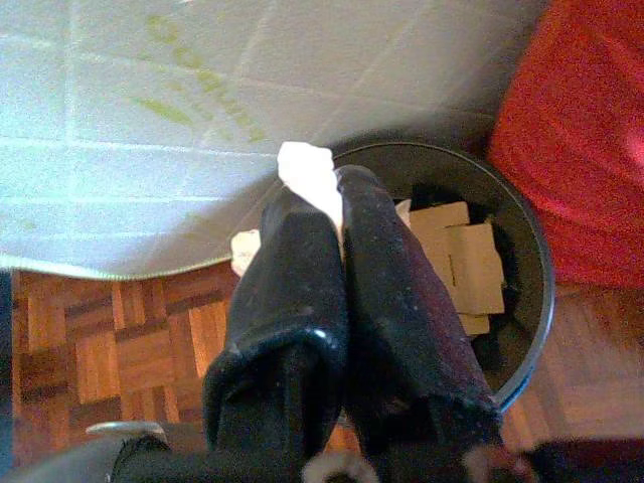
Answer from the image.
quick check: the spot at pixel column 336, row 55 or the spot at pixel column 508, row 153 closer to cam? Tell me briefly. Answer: The spot at pixel column 336, row 55, I think.
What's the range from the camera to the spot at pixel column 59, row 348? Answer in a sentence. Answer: It's roughly 837 mm from the lens.
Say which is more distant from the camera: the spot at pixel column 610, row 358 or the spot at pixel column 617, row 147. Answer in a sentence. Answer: The spot at pixel column 610, row 358 is more distant.
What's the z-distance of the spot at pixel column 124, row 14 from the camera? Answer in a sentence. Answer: The depth is 227 mm.
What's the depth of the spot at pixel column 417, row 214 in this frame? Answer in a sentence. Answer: Its depth is about 509 mm.
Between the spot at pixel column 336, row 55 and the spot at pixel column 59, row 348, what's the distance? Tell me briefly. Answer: roughly 854 mm
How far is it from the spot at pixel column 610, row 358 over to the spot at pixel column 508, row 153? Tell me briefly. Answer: Somewhere around 415 mm.
